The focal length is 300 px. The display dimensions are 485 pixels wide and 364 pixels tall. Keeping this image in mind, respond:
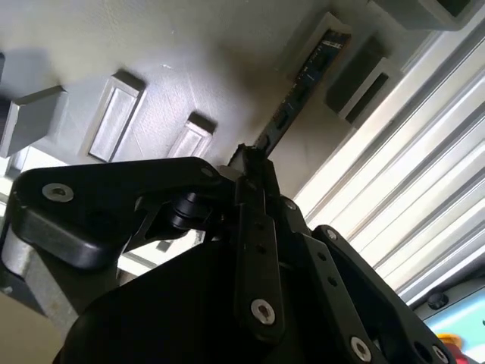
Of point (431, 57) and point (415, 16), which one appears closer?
point (415, 16)

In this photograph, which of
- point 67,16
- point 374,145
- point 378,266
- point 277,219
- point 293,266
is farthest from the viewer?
point 378,266

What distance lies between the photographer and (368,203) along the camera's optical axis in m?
0.221

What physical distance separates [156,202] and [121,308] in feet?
0.128

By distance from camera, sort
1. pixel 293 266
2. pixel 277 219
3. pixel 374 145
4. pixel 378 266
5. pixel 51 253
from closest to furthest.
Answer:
pixel 51 253 < pixel 293 266 < pixel 277 219 < pixel 374 145 < pixel 378 266

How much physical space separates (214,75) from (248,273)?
0.426 ft

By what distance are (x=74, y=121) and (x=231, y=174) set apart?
4.53 inches

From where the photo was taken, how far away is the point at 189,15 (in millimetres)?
155

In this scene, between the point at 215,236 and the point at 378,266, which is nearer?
the point at 215,236

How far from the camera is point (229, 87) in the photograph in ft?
0.568

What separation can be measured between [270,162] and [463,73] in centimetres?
13.1

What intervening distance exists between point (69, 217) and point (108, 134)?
4.94 inches

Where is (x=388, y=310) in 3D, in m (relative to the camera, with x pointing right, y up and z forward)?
(0.042, -0.037, 0.086)

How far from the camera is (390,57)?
0.545 feet

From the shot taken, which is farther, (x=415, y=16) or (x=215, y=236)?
(x=415, y=16)

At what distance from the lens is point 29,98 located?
0.150m

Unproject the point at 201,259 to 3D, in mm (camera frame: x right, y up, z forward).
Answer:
(-11, -21, 80)

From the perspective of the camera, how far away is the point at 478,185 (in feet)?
0.700

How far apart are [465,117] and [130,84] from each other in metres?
0.207

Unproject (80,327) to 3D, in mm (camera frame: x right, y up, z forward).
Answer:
(-29, -26, 53)

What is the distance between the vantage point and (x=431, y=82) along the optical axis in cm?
17.9

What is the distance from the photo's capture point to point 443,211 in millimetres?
224

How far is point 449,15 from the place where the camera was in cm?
12.4
